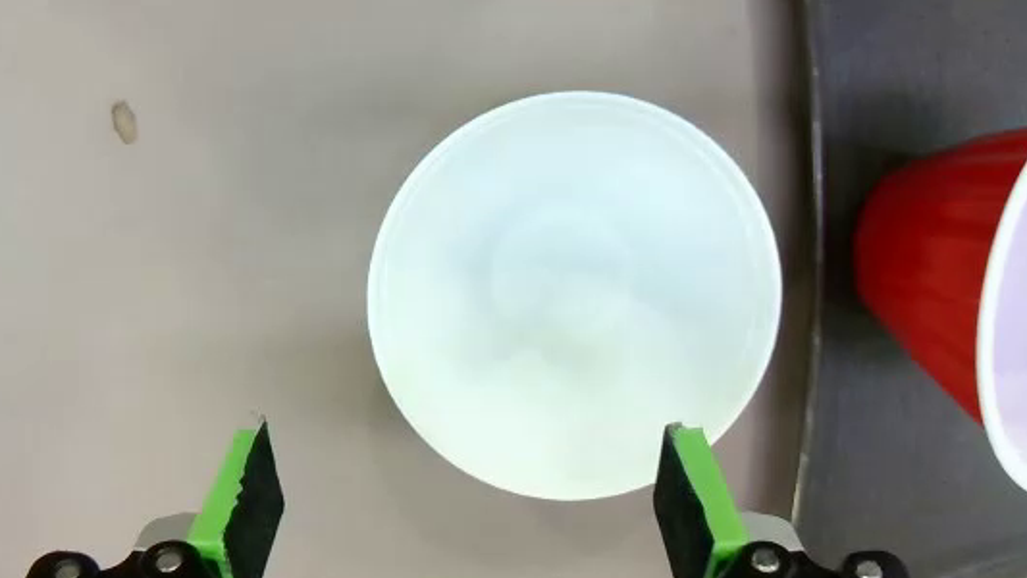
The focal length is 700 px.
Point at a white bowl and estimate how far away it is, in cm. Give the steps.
Pixel: (575, 286)
Opposite edges: (401, 408), (744, 179)
Apparent size = √((744 - 401)² + (408 - 179)²) = 412 px
Actual size ≈ 11.1 cm
Distance = focal length · actual size / apparent size = 700 · 11.1 / 412 = 18.9 cm
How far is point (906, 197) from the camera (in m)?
0.18
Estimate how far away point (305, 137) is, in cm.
23.0
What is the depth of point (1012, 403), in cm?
12.3
